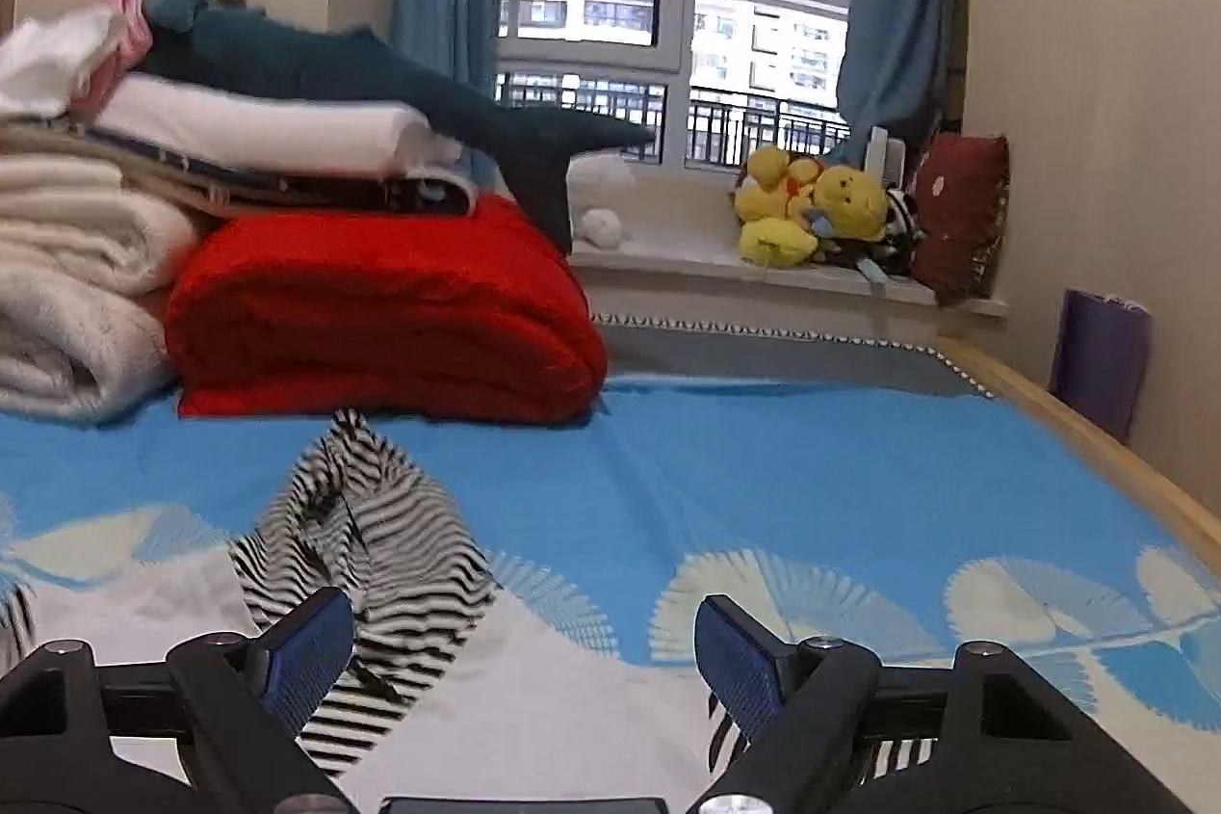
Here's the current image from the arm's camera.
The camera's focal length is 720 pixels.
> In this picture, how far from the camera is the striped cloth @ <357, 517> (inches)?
Looks like 26.4 inches.
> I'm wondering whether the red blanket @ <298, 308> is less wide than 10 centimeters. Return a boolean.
False
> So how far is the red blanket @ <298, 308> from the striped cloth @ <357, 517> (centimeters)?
That's roughly 31.3 centimeters.
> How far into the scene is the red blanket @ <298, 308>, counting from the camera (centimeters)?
It's 84.4 centimeters away.
